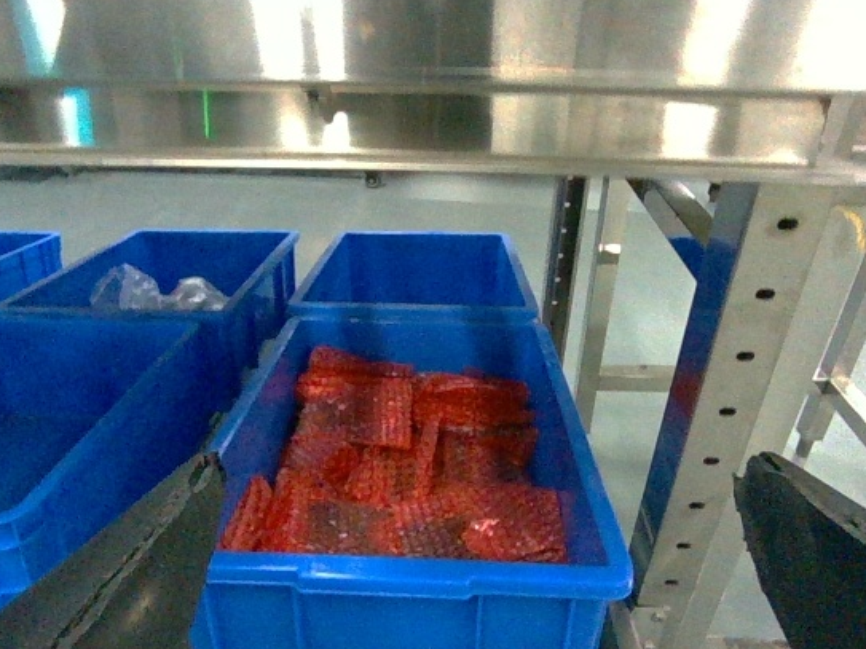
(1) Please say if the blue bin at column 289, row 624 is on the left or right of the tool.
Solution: left
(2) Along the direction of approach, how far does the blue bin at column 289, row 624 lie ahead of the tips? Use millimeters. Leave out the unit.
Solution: 222
